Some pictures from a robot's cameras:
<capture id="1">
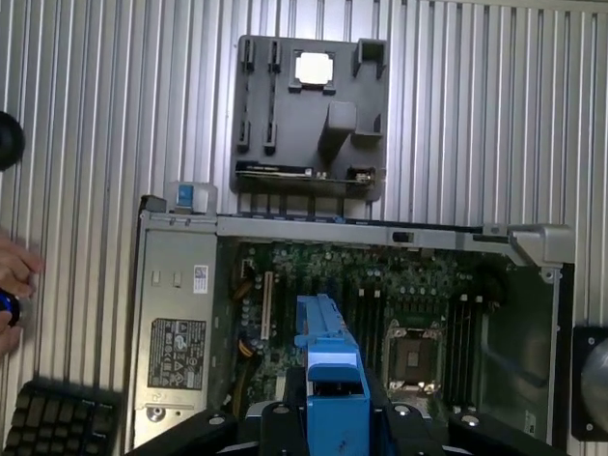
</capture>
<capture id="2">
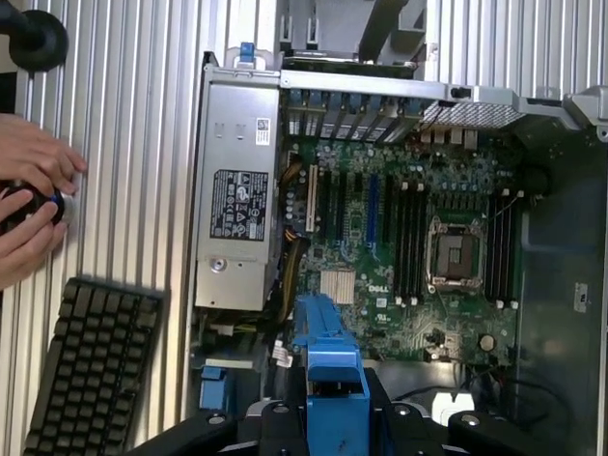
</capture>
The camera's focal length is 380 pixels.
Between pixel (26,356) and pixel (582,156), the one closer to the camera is pixel (582,156).
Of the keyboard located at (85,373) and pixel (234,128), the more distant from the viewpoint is the keyboard located at (85,373).
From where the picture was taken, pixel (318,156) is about 0.50 metres away.
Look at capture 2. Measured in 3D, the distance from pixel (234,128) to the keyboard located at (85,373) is 0.37 metres.
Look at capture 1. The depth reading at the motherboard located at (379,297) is 0.50 metres.
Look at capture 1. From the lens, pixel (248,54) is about 0.50 metres away.
